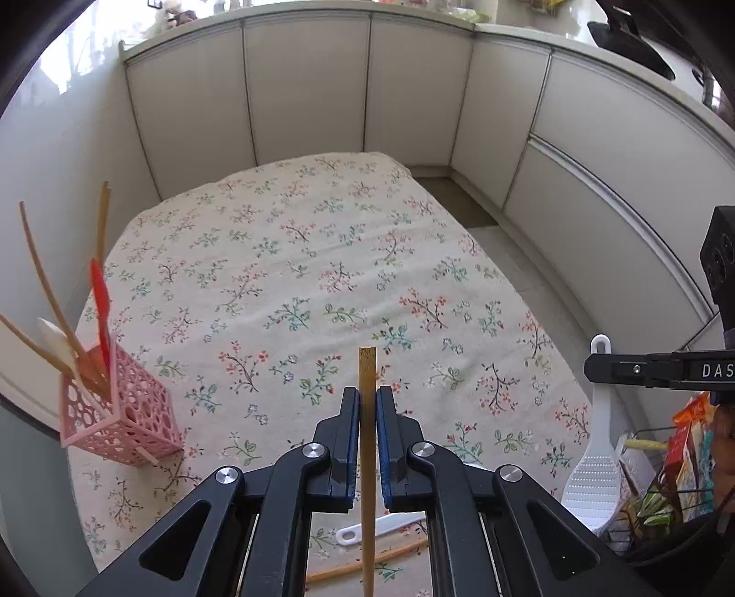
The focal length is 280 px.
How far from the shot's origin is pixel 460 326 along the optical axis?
0.993ft

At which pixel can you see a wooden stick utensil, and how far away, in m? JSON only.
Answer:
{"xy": [366, 368], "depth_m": 0.123}

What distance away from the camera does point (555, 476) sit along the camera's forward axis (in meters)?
0.207

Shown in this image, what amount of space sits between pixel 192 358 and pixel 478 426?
0.296 metres

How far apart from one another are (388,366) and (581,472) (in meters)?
0.197

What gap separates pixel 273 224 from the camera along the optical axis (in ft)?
1.294

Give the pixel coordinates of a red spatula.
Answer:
[100, 294]

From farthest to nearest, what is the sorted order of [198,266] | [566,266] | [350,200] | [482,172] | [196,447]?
[482,172]
[566,266]
[350,200]
[198,266]
[196,447]

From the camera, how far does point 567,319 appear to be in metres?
0.743

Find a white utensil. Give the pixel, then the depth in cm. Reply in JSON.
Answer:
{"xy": [381, 528], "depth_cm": 18.5}

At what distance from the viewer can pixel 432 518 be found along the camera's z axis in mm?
61

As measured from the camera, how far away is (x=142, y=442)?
0.527 feet

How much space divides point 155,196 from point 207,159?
0.247 m

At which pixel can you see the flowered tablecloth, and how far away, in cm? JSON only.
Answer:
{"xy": [322, 276], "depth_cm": 33.9}

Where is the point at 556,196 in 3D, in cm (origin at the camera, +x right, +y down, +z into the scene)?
(55.3, -37.2, 63.9)

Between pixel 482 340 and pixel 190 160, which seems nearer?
pixel 482 340

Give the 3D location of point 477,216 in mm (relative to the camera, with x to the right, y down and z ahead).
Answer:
(429, -419, 1012)

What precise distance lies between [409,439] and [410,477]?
1.7 cm

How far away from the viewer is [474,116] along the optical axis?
2.696 feet

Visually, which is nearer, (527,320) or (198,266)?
(527,320)

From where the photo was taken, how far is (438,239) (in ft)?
1.285

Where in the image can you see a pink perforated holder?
(120,413)
